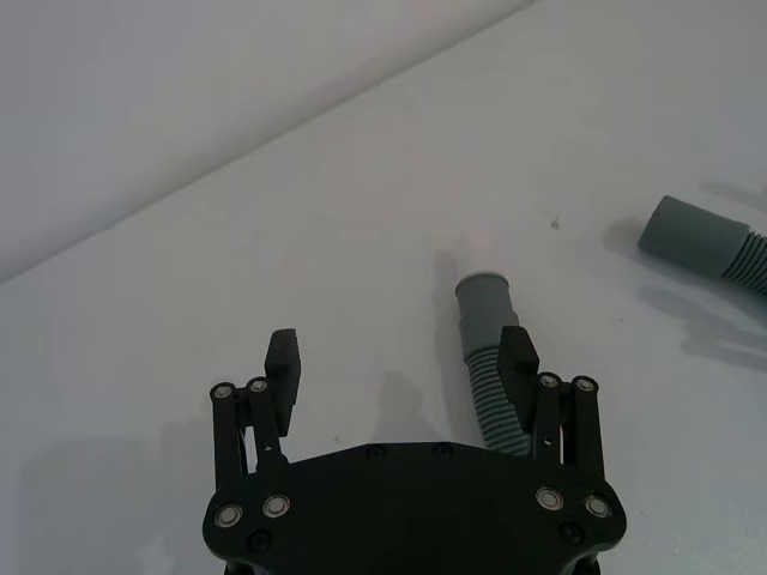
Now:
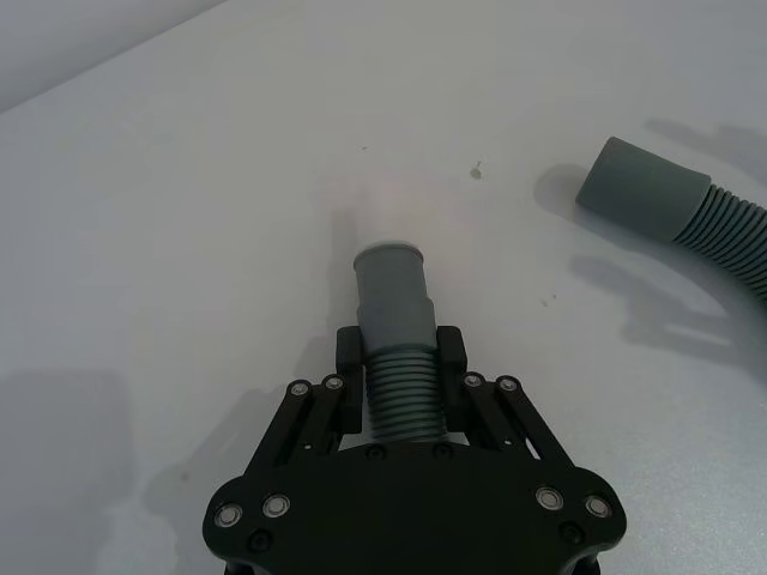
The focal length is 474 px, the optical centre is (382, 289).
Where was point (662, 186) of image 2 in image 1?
[707, 232]
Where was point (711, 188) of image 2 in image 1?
[750, 235]
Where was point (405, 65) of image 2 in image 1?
[495, 142]
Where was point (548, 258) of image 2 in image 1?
[615, 289]
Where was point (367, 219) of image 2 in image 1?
[469, 259]
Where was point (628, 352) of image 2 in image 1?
[686, 365]
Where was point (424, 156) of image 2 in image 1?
[512, 211]
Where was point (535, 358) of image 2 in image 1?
[605, 366]
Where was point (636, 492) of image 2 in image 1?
[695, 474]
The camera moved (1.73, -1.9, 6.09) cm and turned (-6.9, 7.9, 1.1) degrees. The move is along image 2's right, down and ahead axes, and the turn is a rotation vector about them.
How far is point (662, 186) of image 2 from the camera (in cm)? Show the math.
In image 1: (707, 232)
Lens distortion: small
Corrected for the turn = (707, 232) rotated by (6.9, -7.9, -1.1) degrees = (623, 174)
Disparity in x = 623 - 662 = -39 px
Pixels from centre = 623 - 382 = 241 px
Depth = (focal length * move right - pixels from centre * move ahead) / disparity = (474 * 1.73 - 241 * 6.09) / (-39) = (820.02 - 1467.69) / (-39) = -647.67 / (-39) = 16.6 cm
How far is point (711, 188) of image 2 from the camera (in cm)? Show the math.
In image 1: (750, 235)
Lens distortion: small
Corrected for the turn = (750, 235) rotated by (6.9, -7.9, -1.1) degrees = (660, 178)
Disparity in x = 660 - 711 = -51 px
Pixels from centre = 660 - 382 = 278 px
Depth = (focal length * move right - pixels from centre * move ahead) / disparity = (474 * 1.73 - 278 * 6.09) / (-51) = (820.02 - 1693.02) / (-51) = -873 / (-51) = 17.1 cm
